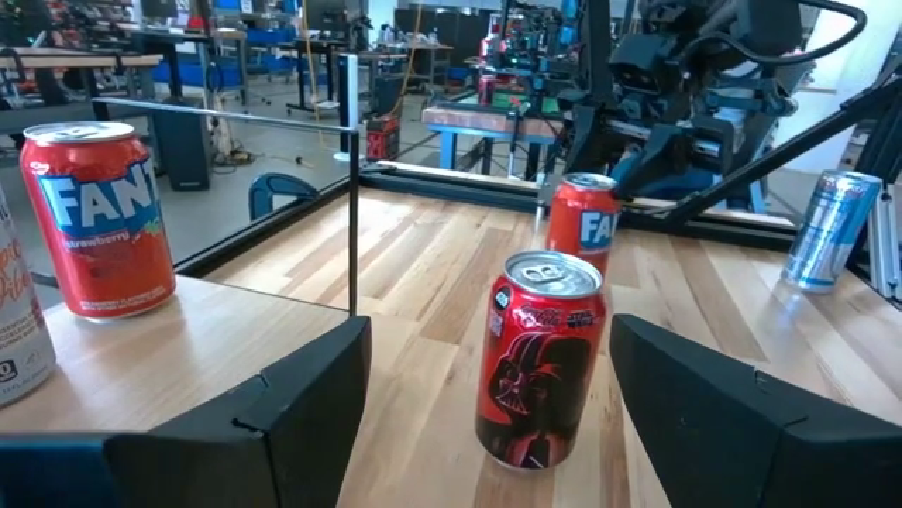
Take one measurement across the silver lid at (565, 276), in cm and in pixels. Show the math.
Real span ≈ 5.2 cm
Opposite edges: (504, 267), (602, 282)
Span in the image = √((602 - 504)² + (282 - 267)²) = 99 px
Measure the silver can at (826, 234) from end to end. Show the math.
Real span ≈ 13.7 cm
Opposite edges: (801, 288), (856, 172)
Span in the image = √((856 - 801)² + (288 - 172)²) = 128 px
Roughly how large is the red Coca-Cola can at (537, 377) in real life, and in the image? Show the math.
Real span ≈ 12.7 cm
Opposite edges: (525, 467), (555, 253)
Span in the image = √((555 - 525)² + (467 - 253)²) = 216 px
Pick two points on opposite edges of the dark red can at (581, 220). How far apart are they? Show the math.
Real span ≈ 6.0 cm
Opposite edges: (551, 214), (614, 228)
Span in the image = √((614 - 551)² + (228 - 214)²) = 65 px
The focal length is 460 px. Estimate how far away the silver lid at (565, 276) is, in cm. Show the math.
Depth = focal length × real span / span in the image = 460 × 5.2 / 99 = 24.2 cm
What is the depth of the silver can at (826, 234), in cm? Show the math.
Depth = focal length × real span / span in the image = 460 × 13.7 / 128 = 49.2 cm
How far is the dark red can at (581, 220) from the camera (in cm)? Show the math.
Depth = focal length × real span / span in the image = 460 × 6.0 / 65 = 42.5 cm
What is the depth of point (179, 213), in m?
2.820
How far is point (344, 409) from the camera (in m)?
0.086
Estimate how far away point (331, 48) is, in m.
4.478
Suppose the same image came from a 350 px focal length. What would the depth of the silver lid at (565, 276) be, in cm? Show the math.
Depth = focal length × real span / span in the image = 350 × 5.2 / 99 = 18.4 cm
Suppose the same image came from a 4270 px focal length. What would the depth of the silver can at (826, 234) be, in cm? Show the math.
Depth = focal length × real span / span in the image = 4270 × 13.7 / 128 = 457.0 cm
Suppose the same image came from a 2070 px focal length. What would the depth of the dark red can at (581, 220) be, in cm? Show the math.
Depth = focal length × real span / span in the image = 2070 × 6.0 / 65 = 191.1 cm
